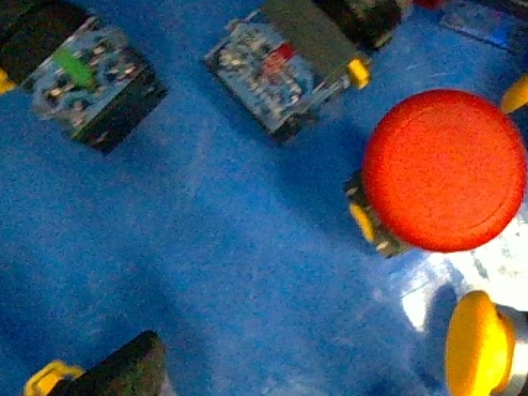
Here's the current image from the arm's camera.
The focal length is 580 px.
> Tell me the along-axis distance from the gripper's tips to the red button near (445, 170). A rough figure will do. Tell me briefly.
42 millimeters or so.
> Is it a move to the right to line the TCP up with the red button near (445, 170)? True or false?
True
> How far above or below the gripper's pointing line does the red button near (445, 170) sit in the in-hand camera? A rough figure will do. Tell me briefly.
Moving 16 millimeters up aligns it.
